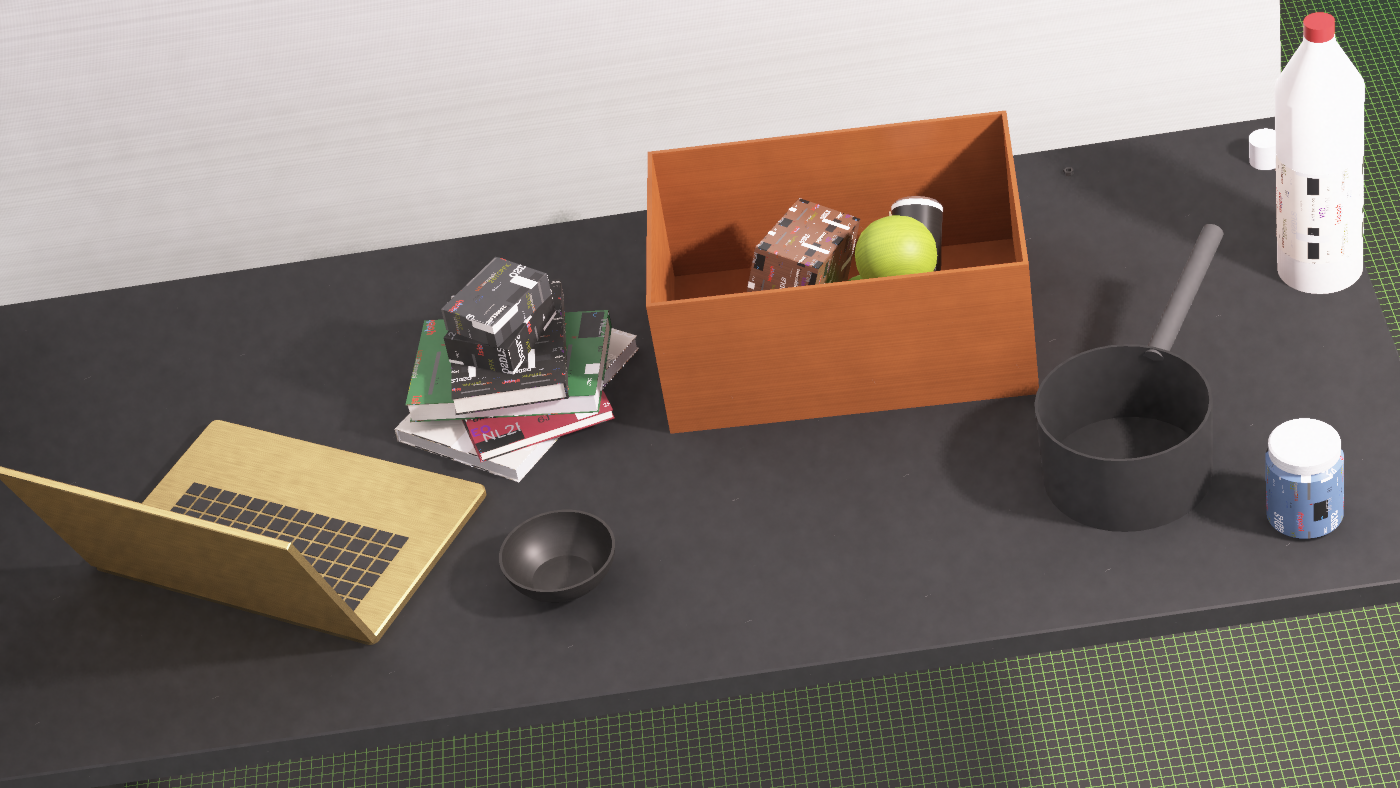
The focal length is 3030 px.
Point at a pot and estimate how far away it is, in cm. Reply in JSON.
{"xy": [1131, 422], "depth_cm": 302.8}
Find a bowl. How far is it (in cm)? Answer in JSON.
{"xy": [557, 555], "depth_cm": 299.4}
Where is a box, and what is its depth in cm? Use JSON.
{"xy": [805, 249], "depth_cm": 308.6}
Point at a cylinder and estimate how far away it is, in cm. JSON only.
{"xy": [1262, 149], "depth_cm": 329.5}
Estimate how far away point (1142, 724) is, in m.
3.730
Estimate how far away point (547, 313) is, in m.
3.147
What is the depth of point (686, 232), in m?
3.268
